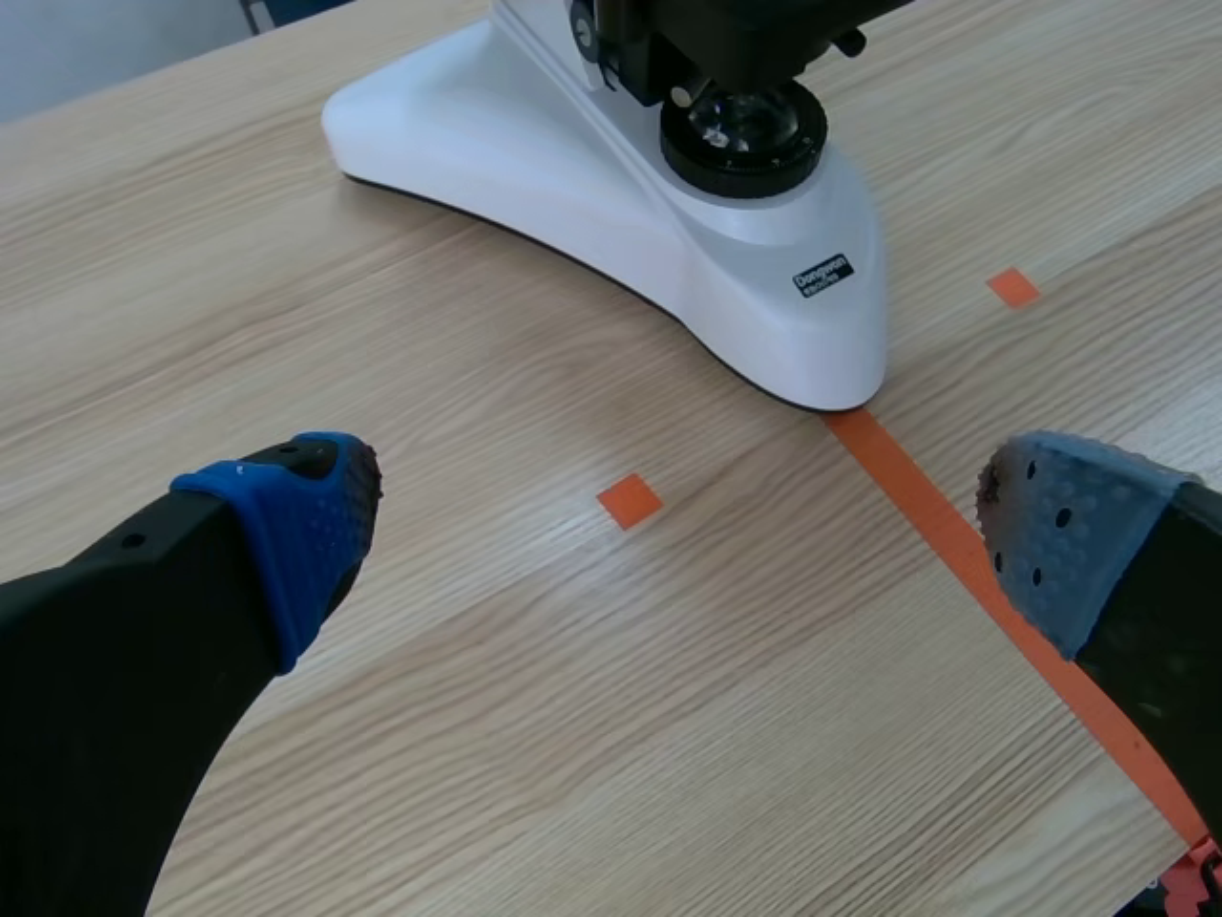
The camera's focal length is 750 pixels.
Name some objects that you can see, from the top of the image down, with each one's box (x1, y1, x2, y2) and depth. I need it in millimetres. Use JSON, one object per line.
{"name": "white microscope", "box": [323, 0, 911, 411], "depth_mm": 302}
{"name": "orange tape square", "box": [987, 267, 1041, 309], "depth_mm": 360}
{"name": "orange tape strip", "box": [825, 411, 1207, 846], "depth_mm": 313}
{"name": "orange tape square", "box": [598, 474, 663, 529], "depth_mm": 311}

